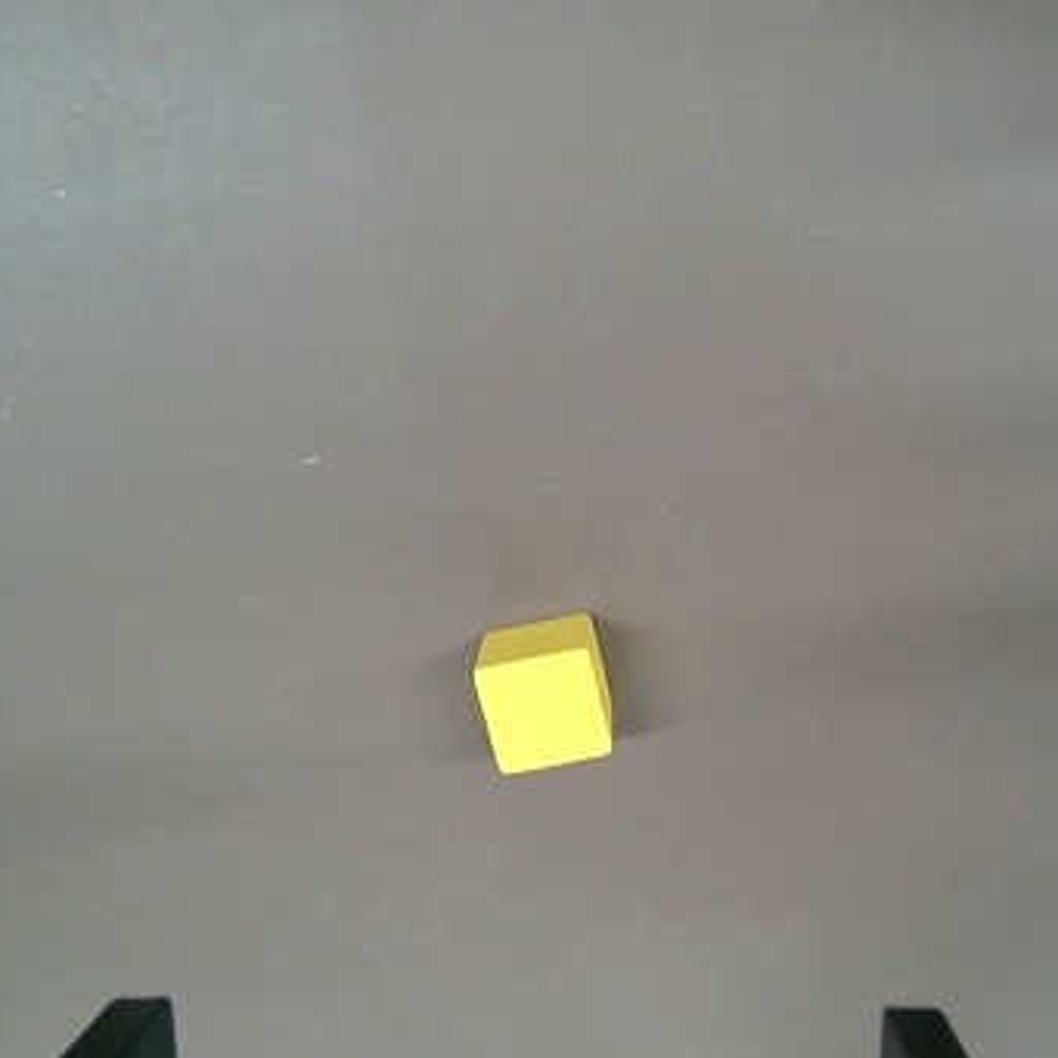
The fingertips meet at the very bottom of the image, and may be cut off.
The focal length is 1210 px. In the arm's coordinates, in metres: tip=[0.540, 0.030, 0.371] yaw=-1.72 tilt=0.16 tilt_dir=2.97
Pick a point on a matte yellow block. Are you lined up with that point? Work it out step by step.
Matte yellow block: pixel (538, 674)
Going straight down, the gripper lands at: (587, 498)
Error right in the picture ≈ -0.021 m
Error up in the picture ≈ -0.064 m
Picture right, in the arm's axes = (cos(yaw), sin(yaw)) = (cos(-1.72), sin(-1.72)) = (-0.149, -0.989)
Picture up, in the arm's axes = (-sin(yaw), cos(yaw)) = (0.989, -0.149)
Move = error right × picture right + error up × picture up = -0.021 × (-0.149, -0.989) + (-0.064) × (0.989, -0.149) = (-0.060, 0.030) m
Target = tip + move = (0.540, 0.030) + (-0.060, 0.030) = (0.480, 0.060) m
Distance to move = √((-0.060)² + 0.030²) = 0.067 m
Lined up (within 0.02 m)? 0.067 ≥ 0.02, so no
